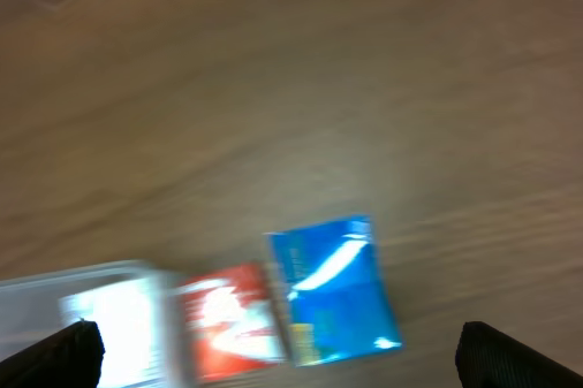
Operator: whats the distance to the blue box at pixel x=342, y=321 from the gripper fingers
Robot: 22.3 cm in a straight line.
